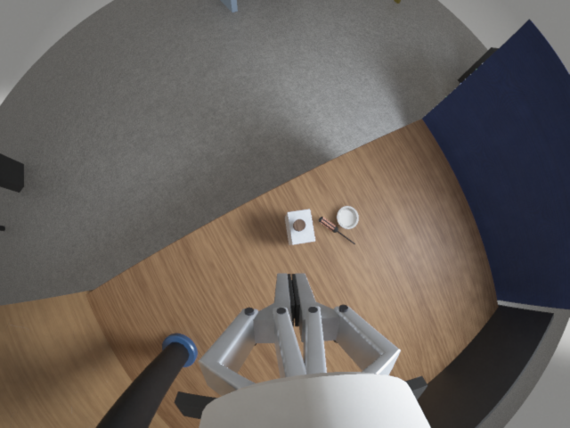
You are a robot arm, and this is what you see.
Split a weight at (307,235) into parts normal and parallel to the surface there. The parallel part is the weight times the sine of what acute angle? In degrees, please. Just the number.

0

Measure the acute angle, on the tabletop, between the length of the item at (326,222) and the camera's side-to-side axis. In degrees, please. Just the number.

35

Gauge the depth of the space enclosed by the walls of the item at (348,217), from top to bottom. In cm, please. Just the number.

1.0

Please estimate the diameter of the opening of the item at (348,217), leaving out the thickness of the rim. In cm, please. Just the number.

4.5

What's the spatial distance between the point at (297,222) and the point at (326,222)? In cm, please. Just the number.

11.0

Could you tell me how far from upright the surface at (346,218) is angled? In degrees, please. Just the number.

89

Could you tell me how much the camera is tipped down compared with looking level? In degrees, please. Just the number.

81

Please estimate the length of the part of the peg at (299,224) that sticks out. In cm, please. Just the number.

1.7

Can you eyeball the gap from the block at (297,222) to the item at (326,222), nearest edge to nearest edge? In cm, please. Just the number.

3.0

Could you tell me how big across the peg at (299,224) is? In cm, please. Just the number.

2.2

